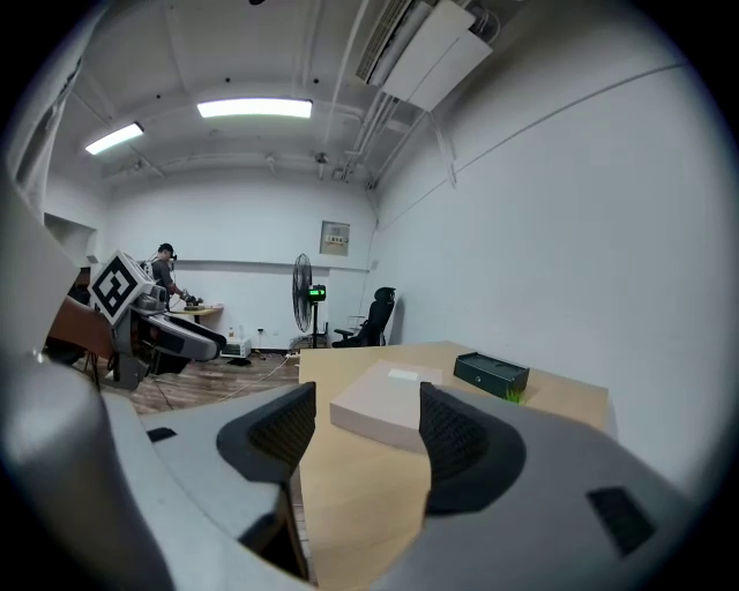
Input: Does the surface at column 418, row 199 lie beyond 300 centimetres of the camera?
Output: no
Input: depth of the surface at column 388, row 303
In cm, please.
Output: 189 centimetres
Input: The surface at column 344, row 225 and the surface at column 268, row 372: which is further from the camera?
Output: the surface at column 344, row 225
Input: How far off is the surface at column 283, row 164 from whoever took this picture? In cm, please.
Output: 219 centimetres
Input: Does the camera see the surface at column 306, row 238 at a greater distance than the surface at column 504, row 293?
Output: yes
